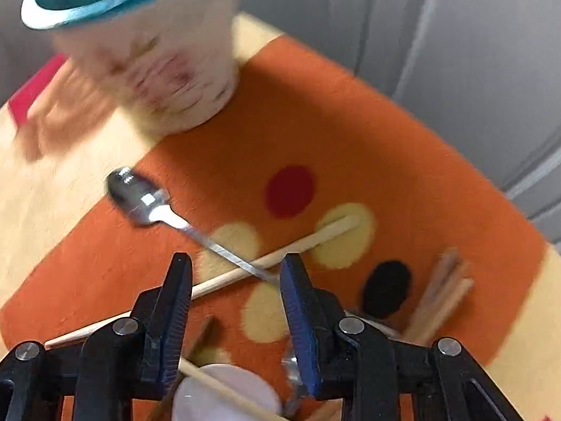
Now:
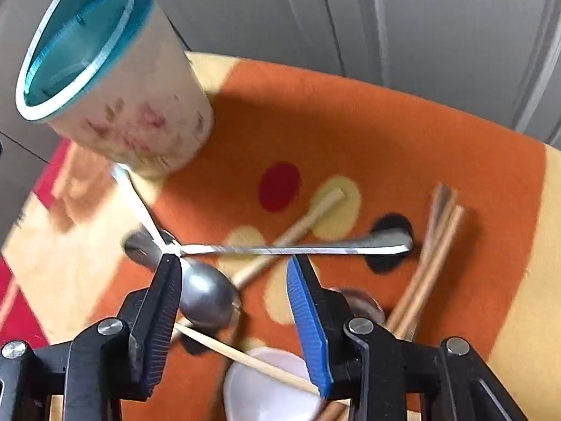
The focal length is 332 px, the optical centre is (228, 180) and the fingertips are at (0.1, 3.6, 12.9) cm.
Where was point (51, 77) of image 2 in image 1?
out of view
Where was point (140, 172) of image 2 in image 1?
[139, 122]
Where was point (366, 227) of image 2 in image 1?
[368, 267]
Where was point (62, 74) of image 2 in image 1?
out of view
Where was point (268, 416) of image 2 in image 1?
out of view
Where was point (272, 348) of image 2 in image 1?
[237, 367]
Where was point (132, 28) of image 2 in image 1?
out of view
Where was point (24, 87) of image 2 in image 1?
out of view
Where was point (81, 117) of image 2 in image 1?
[98, 42]
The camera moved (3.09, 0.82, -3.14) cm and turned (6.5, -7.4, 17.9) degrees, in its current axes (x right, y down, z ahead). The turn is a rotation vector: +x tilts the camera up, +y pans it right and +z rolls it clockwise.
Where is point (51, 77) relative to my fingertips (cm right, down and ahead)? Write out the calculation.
Same point in image 1: out of view, so can't triangulate
Depth ≈ 22.1 cm
Right of the camera ≈ -13.7 cm
Down from the camera ≈ -8.0 cm
From the fingertips = (right, down, depth) - fingertips = (-13.7, -8.0, 22.1) - (0.1, 3.6, 12.9) = (-13.8, -11.6, 9.2) cm
Between the fingers? no
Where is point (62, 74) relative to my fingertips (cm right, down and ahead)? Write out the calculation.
Same point in image 1: out of view, so can't triangulate
Depth ≈ 22.7 cm
Right of the camera ≈ -13.0 cm
Down from the camera ≈ -8.3 cm
From the fingertips = (right, down, depth) - fingertips = (-13.0, -8.3, 22.7) - (0.1, 3.6, 12.9) = (-13.1, -11.9, 9.8) cm
Between the fingers? no
